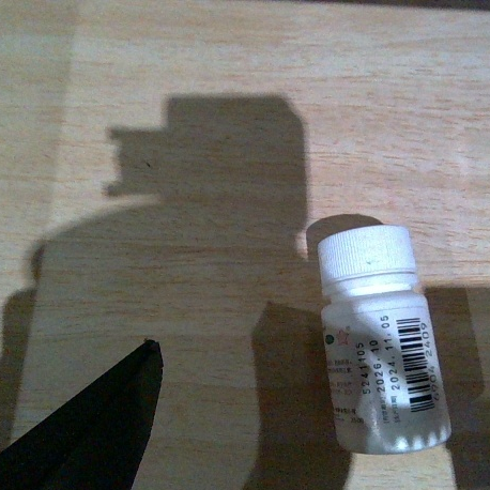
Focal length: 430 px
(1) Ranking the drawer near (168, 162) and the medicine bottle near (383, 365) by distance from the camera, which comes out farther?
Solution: drawer
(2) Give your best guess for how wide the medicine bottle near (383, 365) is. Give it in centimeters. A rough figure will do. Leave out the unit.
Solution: 3
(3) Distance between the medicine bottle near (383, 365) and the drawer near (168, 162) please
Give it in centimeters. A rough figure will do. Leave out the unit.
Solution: 10
